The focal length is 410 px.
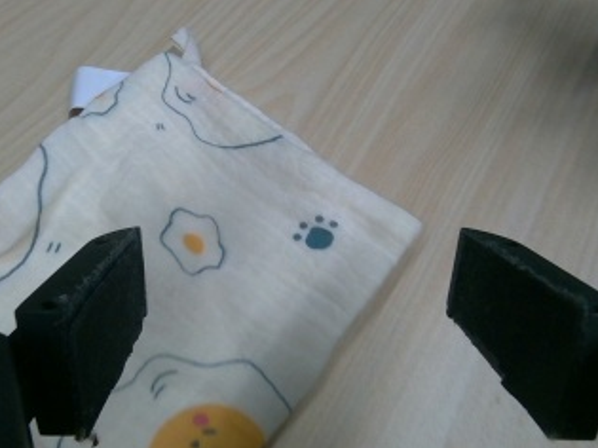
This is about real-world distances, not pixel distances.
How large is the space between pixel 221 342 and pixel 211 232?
0.045m

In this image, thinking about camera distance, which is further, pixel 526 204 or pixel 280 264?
pixel 526 204

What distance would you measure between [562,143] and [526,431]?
14.3 cm

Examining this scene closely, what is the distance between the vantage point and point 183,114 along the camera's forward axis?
0.188m

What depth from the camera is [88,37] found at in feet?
0.752

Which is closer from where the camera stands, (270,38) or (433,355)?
(433,355)

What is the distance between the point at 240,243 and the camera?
0.166 m

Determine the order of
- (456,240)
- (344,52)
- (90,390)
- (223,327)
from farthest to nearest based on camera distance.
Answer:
(344,52) → (456,240) → (223,327) → (90,390)

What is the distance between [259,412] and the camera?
139mm

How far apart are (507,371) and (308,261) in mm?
89

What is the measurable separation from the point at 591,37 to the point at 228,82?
0.220 meters

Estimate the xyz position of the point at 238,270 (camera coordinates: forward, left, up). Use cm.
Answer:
(16.1, 2.4, -1.8)

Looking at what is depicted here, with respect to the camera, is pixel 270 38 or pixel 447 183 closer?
pixel 447 183

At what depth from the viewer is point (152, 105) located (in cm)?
18.6

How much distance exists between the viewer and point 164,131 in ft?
0.603

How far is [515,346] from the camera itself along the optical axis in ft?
0.267

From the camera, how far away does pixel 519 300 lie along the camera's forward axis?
80mm

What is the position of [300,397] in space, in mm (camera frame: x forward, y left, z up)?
(143, 0, -60)

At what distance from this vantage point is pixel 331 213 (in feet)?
0.557

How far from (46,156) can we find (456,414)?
0.611ft

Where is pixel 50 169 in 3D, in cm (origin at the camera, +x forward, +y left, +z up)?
(15.7, 10.0, 2.2)

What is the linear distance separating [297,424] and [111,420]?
0.064m

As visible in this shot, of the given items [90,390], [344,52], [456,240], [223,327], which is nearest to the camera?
[90,390]
